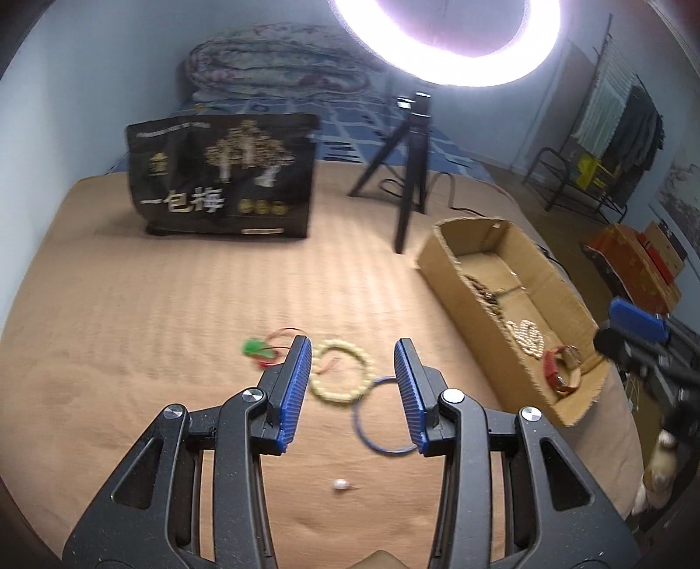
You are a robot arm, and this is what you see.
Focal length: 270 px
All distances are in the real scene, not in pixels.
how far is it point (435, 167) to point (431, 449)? 0.632 m
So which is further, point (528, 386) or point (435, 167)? point (435, 167)
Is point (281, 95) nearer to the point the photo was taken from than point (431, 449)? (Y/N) N
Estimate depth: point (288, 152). 0.255 m
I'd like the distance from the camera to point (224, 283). 0.260 m
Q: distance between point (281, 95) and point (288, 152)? 0.803 m
